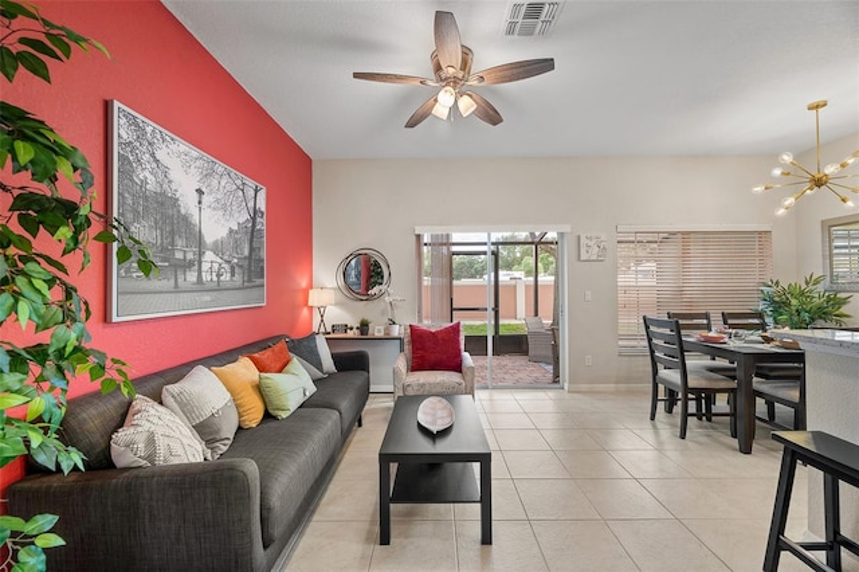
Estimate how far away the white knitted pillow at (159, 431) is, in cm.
163.4
